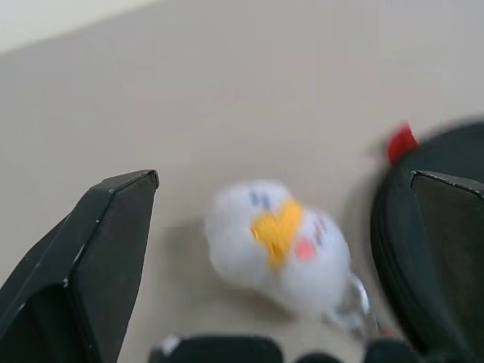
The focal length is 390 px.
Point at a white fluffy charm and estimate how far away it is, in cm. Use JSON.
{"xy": [276, 247], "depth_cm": 16.9}
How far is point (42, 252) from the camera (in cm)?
6.5
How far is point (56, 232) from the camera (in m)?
0.069
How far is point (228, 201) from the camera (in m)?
0.185
